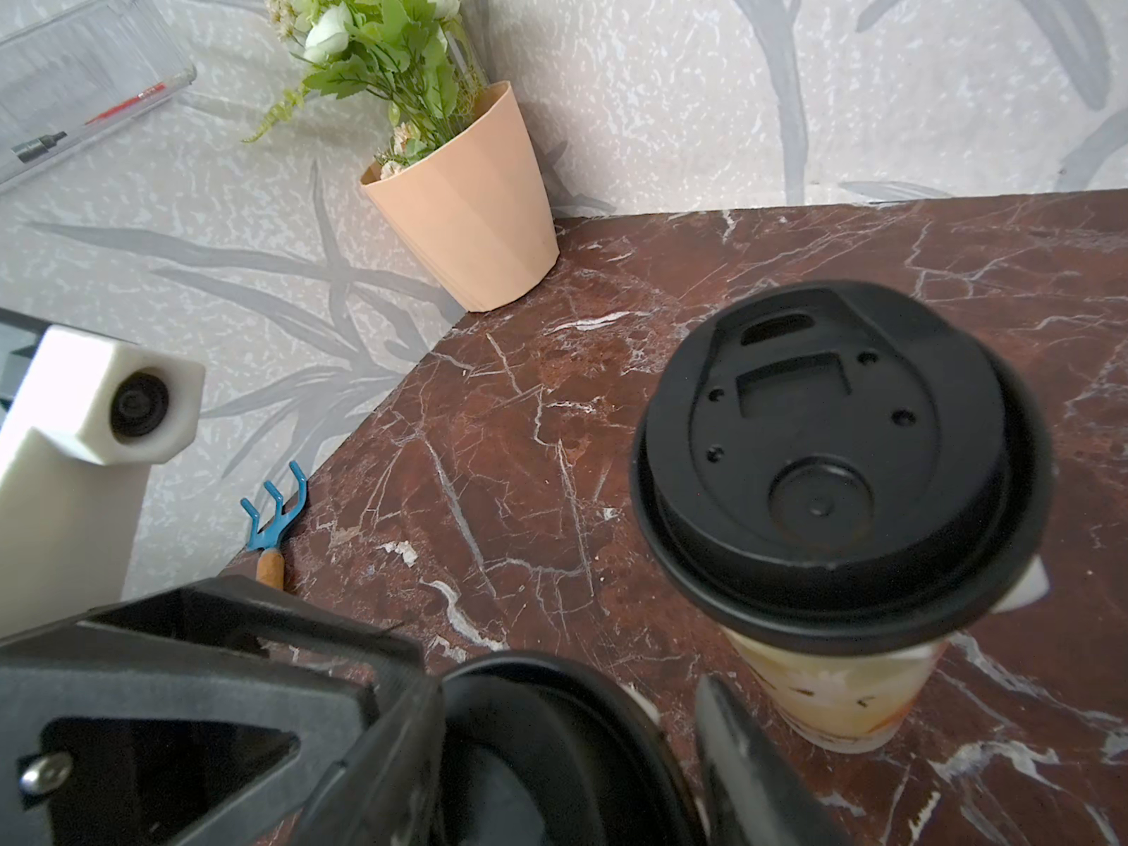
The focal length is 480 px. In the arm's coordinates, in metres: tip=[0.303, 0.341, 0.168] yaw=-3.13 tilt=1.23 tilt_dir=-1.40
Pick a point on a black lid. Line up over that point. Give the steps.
Black lid: at (842, 453)
Spot straight below the gripper: (569, 697)
Gap right in the image: about 0.063 m
Gap up in the image: about 0.036 m
Image right, in the arm's axes = (cos(yaw), sin(yaw)) = (cos(-3.13), sin(-3.13)) = (-1.000, -0.012)
Image up, in the arm's axes = (-sin(yaw), cos(yaw)) = (0.012, -1.000)
Move = gap right * image right + gap up * image up = 0.063 * (-1.000, -0.012) + 0.036 * (0.012, -1.000) = (-0.063, -0.037) m
New position = tip + move = (0.303, 0.341) + (-0.063, -0.037) = (0.240, 0.304) m
Length of the move = sqrt((-0.063)^2 + (-0.037)^2) = 0.073 m
Lined up already (within 0.02 m)? 0.073 >= 0.02, so no
